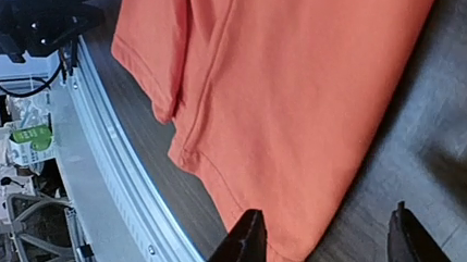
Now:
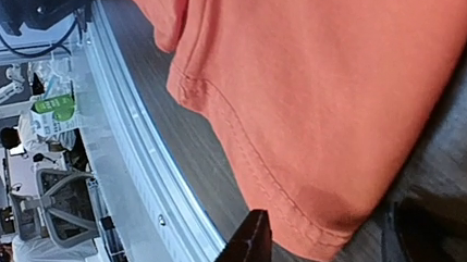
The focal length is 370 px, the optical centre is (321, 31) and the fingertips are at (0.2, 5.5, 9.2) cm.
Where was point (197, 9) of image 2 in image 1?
[194, 105]
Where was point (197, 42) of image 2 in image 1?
[194, 127]
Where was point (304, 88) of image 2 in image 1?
[271, 167]
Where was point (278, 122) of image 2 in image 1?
[253, 186]
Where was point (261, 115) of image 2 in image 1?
[241, 181]
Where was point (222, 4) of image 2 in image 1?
[212, 104]
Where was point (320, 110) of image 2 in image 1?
[281, 181]
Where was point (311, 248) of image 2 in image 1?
out of view
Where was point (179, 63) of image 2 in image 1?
[179, 140]
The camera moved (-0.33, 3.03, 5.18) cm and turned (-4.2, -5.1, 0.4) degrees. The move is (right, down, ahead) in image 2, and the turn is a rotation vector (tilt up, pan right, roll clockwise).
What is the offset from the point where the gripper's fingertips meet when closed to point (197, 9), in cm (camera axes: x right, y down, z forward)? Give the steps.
Same point in image 1: (194, 105)
Lens distortion: too large to triangulate
Estimated depth: about 14.0 cm
Right of the camera: about -4.9 cm
Down from the camera: about -0.9 cm
Offset = (right, down, depth) - fingertips = (-4.9, -0.9, 14.0) - (0.2, 5.5, 9.2) = (-5.1, -6.4, 4.8) cm
Would the fingertips close on that exact spot? no
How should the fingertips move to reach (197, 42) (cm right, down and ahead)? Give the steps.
Same point in image 1: (194, 127)
Lens distortion: too large to triangulate
Estimated depth: about 13.7 cm
Right of the camera: about -4.8 cm
Down from the camera: about 0.4 cm
Offset = (right, down, depth) - fingertips = (-4.8, 0.4, 13.7) - (0.2, 5.5, 9.2) = (-5.0, -5.1, 4.5) cm
Would the fingertips close on that exact spot? no
